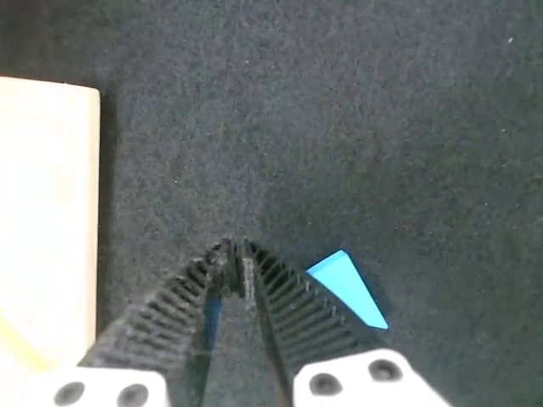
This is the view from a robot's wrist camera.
Looking through the camera, pixel x=326, y=336 is about 8.7 centimetres away.
The camera sees pixel x=482, y=48 at a depth of 13.8 centimetres.
The distance between the lens and pixel x=161, y=13 is 13.3 centimetres.
In camera coordinates, pixel x=52, y=50 has a depth of 13.4 centimetres.
Relative to the camera, pixel x=396, y=71 sits at a depth of 13.8 centimetres.
Taking depth into account, pixel x=417, y=84 and pixel x=52, y=50 are 12.9 centimetres apart.
From the lens, pixel x=286, y=23 is about 13.5 centimetres away.
